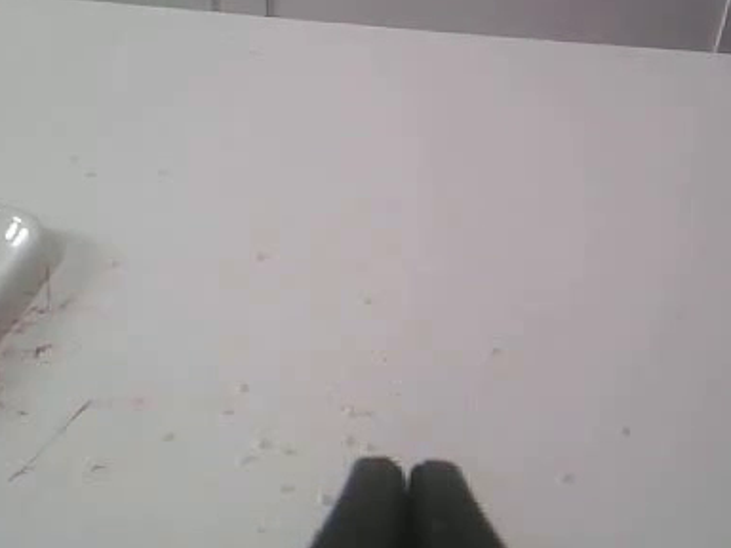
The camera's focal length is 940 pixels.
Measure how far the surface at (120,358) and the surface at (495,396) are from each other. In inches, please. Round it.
4 in
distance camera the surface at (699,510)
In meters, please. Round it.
0.24 m
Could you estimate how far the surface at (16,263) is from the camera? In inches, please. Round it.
13 in
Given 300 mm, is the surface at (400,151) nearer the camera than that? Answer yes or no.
No
